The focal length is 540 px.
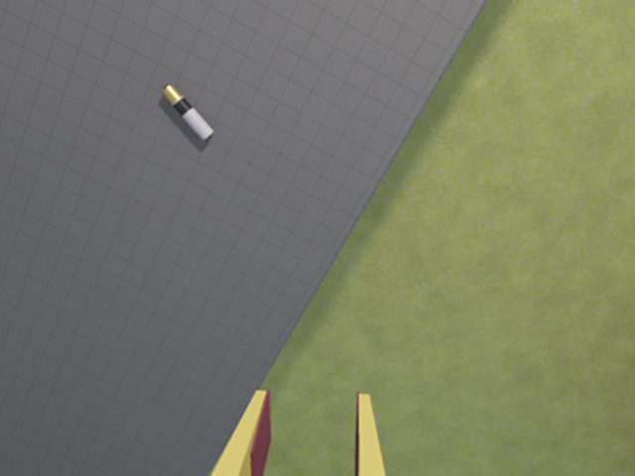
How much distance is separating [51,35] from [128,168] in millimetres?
105

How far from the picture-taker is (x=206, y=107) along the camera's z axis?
40.5 cm

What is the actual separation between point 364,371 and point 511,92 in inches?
28.28

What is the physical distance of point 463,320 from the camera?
4.053 feet

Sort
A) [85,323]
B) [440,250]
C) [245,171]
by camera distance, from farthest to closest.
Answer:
1. [440,250]
2. [85,323]
3. [245,171]

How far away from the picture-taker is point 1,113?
1.368ft

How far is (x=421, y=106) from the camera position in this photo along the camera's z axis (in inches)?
15.50

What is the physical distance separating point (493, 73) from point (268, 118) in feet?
2.507

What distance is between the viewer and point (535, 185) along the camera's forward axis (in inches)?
43.48

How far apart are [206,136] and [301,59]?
8.9cm

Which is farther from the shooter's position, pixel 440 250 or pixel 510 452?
pixel 510 452

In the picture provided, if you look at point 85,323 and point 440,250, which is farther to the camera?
point 440,250

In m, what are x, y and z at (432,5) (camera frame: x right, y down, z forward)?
(0.079, -0.161, 0.368)

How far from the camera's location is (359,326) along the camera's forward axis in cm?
125.8

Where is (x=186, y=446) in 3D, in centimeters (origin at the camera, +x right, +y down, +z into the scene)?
(-12.7, 20.2, 52.9)

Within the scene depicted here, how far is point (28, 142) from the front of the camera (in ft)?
1.391

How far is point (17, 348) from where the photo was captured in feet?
1.631
